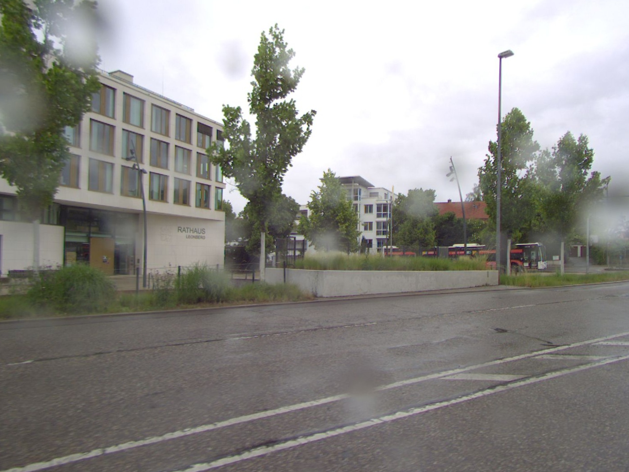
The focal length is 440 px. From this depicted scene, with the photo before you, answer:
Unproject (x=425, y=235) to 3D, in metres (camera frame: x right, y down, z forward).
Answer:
(11.47, -0.05, 45.82)

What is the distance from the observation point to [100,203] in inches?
1588

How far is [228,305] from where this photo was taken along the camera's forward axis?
35.4 ft

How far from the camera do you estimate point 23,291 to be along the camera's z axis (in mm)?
9546

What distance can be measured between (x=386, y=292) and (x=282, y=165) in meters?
5.15

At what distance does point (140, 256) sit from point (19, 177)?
38.0m

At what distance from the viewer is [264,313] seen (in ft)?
31.6

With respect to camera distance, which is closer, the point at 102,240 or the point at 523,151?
the point at 523,151

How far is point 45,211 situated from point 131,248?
38.2 m

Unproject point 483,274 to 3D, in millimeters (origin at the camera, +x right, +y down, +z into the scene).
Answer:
(7137, 1557, 18604)

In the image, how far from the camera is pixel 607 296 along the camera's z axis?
13894 millimetres

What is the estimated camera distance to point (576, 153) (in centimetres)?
2521

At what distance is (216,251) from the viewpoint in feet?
173

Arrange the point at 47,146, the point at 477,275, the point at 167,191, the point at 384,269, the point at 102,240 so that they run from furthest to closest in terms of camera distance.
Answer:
the point at 167,191, the point at 102,240, the point at 477,275, the point at 384,269, the point at 47,146

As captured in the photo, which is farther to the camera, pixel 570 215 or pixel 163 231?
pixel 163 231

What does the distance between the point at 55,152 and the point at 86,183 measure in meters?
31.1

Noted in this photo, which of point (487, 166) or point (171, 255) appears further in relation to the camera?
point (171, 255)

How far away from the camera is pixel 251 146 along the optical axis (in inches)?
490

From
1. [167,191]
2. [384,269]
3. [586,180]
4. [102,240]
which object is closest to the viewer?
[384,269]

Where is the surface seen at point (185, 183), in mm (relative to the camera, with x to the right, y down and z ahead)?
(-14074, -5545, 48206)

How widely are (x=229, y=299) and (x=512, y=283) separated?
12.4 m

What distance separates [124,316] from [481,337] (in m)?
6.88

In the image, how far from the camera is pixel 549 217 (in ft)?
83.2
